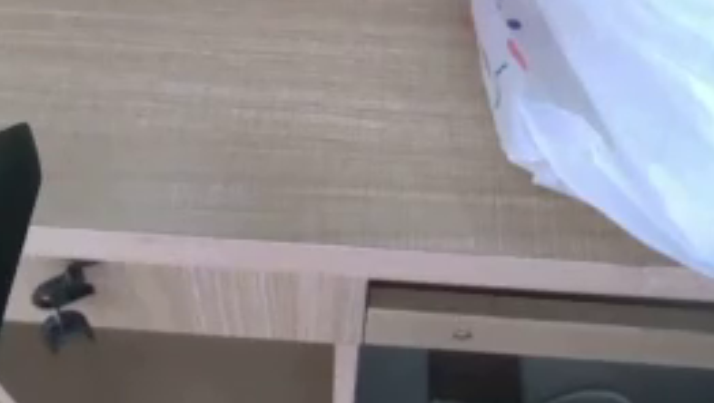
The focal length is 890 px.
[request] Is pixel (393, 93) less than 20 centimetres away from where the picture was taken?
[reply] no
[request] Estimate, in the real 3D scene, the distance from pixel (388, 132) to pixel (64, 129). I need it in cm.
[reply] 15.2 centimetres
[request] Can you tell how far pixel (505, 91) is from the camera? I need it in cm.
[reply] 40.2 centimetres
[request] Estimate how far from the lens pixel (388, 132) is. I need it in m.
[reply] 0.426 metres
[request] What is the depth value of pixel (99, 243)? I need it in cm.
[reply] 39.4 centimetres
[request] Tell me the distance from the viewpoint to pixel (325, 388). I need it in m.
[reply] 0.955 metres
